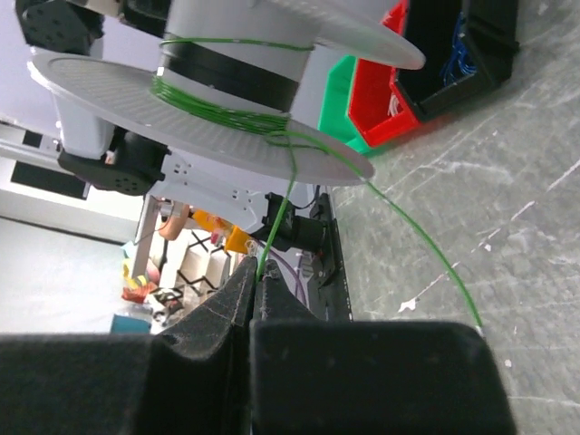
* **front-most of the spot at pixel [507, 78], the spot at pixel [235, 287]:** spot at pixel [235, 287]
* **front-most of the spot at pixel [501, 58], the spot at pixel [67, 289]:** spot at pixel [501, 58]
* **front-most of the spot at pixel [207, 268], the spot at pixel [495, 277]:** spot at pixel [495, 277]
